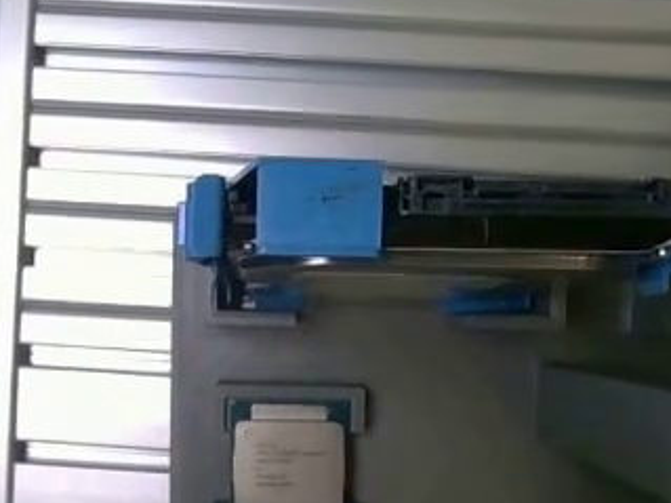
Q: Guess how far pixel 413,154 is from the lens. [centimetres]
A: Pixel 413,154 sits about 34.2 cm away.
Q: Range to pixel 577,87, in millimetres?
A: 350 mm.
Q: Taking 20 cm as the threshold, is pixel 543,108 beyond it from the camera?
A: yes
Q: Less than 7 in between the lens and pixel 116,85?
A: no
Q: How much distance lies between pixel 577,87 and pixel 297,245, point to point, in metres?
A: Estimated: 0.213 m.
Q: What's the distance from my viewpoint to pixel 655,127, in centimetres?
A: Roughly 35.1 cm.
